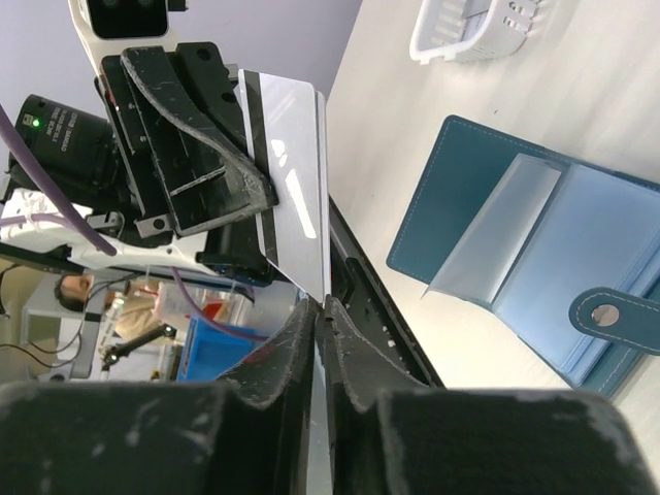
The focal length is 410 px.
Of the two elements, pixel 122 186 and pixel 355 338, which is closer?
pixel 355 338

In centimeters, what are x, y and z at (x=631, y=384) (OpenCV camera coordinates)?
(13.5, 6.0, 17.9)

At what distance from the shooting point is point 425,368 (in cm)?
31.6

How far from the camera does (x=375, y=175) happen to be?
45.5 cm

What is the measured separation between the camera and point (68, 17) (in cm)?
58.1

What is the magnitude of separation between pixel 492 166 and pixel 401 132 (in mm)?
197

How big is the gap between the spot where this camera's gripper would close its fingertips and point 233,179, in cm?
7.3

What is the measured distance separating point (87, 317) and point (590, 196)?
837 mm

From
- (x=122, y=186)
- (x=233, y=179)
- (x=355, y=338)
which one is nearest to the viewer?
(x=355, y=338)

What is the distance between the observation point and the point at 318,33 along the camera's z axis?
68.2 centimetres

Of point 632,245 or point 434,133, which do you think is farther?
point 434,133

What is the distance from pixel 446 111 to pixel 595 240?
7.71 inches

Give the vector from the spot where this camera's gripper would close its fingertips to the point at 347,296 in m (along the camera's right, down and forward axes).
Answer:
(0.023, 0.031, 0.304)

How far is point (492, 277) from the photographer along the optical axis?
0.249 m

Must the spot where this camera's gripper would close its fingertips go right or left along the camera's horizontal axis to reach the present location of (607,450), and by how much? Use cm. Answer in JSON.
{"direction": "right", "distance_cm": 2.5}

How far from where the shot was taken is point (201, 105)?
0.669 feet

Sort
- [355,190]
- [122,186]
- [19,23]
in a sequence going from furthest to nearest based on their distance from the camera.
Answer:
1. [19,23]
2. [355,190]
3. [122,186]

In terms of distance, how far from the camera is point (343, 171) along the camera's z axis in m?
0.546

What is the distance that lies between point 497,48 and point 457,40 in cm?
7.9

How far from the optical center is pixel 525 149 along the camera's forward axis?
8.96 inches

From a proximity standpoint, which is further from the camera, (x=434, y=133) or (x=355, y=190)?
(x=355, y=190)

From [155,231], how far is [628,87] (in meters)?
0.260

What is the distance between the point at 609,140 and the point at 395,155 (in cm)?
22.9

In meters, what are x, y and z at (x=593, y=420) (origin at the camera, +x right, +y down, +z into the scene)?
(0.022, 0.014, 0.033)

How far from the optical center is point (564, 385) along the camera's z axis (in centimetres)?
20.8

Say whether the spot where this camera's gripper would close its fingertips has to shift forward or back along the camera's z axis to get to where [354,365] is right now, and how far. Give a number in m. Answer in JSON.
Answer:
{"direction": "back", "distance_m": 0.064}

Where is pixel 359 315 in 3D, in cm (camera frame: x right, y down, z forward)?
(3.1, 6.8, 42.9)
